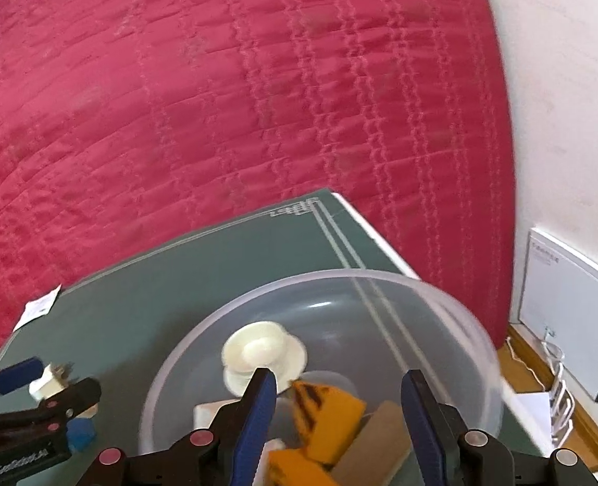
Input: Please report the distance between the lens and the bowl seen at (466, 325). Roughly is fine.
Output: 17 cm
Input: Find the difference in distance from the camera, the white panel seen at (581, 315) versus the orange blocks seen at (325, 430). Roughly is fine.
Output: 39 cm
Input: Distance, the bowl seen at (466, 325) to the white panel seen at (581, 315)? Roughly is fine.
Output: 68 cm
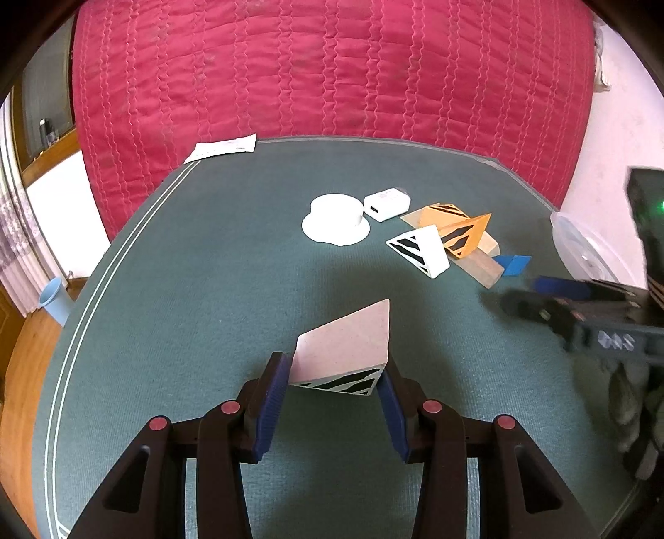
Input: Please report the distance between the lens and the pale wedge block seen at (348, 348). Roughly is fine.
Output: 10 cm
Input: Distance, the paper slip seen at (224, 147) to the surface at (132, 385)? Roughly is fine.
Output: 48 cm
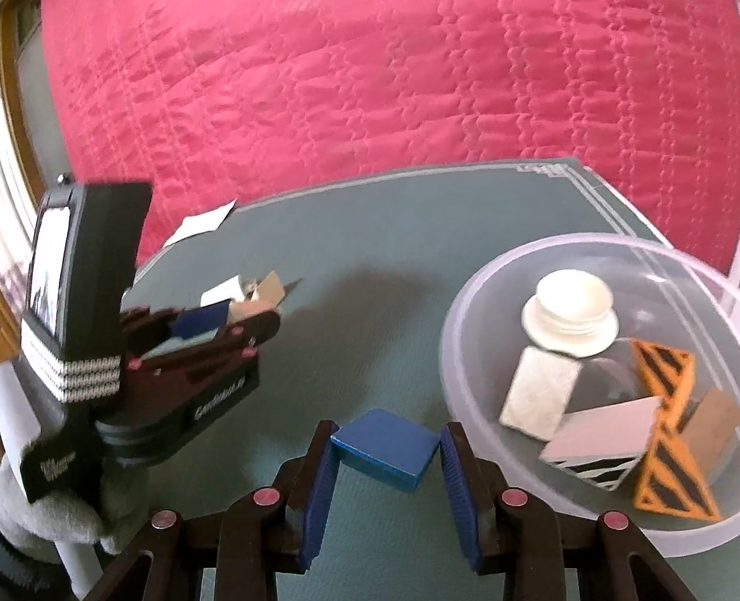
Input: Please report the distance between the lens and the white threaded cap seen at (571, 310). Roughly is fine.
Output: 18 cm
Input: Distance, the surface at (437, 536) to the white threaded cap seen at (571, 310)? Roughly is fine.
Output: 15 cm
